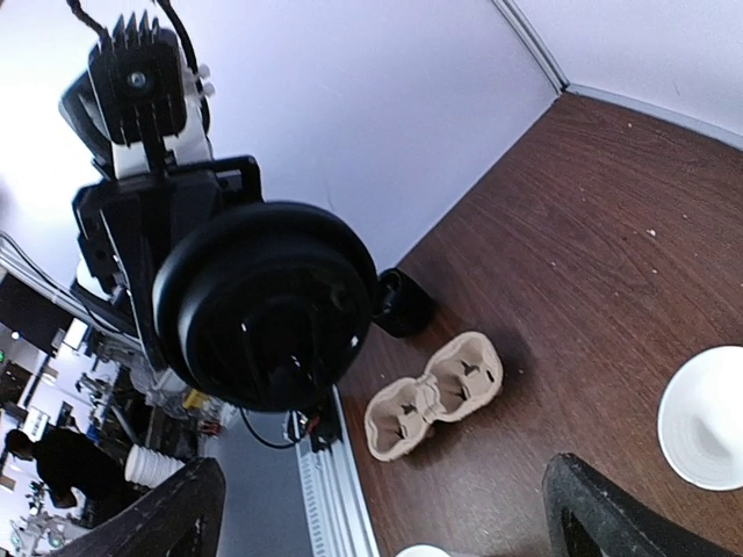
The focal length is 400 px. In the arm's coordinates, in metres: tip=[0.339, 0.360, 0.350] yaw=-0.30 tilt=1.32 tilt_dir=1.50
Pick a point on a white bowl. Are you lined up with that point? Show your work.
White bowl: pixel (700, 412)
Where the gripper would land if lowered vertically: (626, 528)
Error right in the picture ~ 0.102 m
Error up in the picture ~ 0.073 m
Picture right, in the arm's axes = (cos(yaw), sin(yaw)) = (cos(-0.30), sin(-0.30)) = (0.955, -0.296)
Picture up, in the arm's axes = (-sin(yaw), cos(yaw)) = (0.296, 0.955)
Move = error right * picture right + error up * picture up = 0.102 * (0.955, -0.296) + 0.073 * (0.296, 0.955) = (0.119, 0.040) m
Target = tip + move = (0.339, 0.360) + (0.119, 0.040) = (0.458, 0.400) m
Distance to move = sqrt(0.119**2 + 0.040**2) = 0.126 m
Lined up (within 0.02 m)? 0.126 >= 0.02, so no
